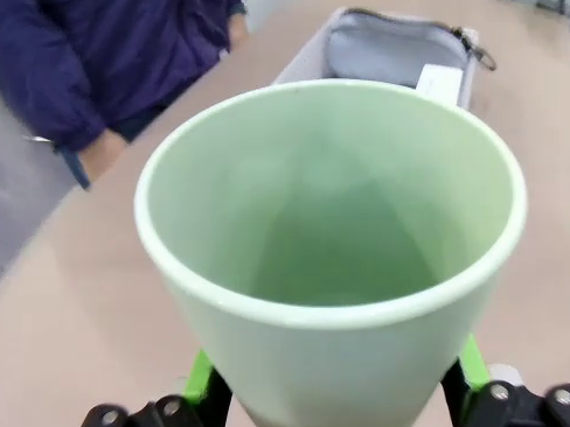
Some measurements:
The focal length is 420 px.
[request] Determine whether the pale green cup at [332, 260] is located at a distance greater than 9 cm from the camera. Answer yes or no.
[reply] Yes
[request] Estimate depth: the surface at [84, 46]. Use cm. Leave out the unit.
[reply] 49.4
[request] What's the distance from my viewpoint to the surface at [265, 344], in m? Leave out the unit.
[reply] 0.068
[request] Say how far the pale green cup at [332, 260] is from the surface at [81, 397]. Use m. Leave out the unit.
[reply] 0.291
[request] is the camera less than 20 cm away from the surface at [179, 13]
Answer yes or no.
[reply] No
